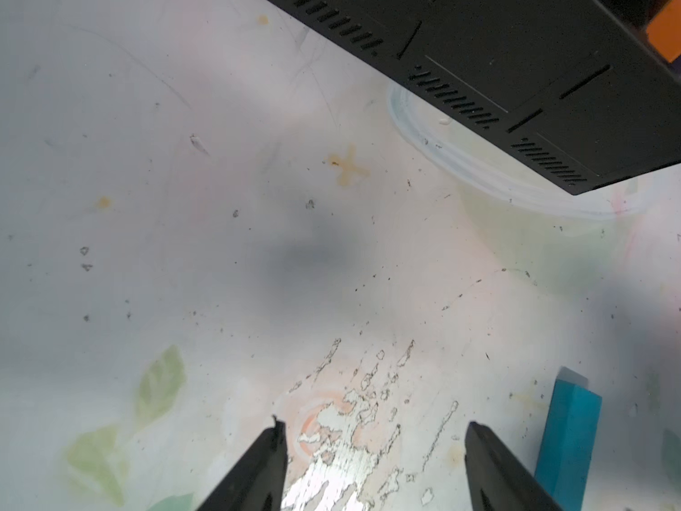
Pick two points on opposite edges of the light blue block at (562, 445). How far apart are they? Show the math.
True span ≈ 3.2 cm
Endpoints: (541, 441), (591, 451)
Span in pixels = √((591 - 541)² + (451 - 441)²) = 51 px
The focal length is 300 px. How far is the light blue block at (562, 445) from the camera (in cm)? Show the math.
Depth = focal length · true span / span in pixels = 300 · 3.2 / 51 = 18.8 cm
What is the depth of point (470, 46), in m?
0.149
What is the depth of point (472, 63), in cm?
15.7
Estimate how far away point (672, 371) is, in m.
0.260
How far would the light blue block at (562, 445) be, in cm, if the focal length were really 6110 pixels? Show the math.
Depth = focal length · true span / span in pixels = 6110 · 3.2 / 51 = 383.4 cm
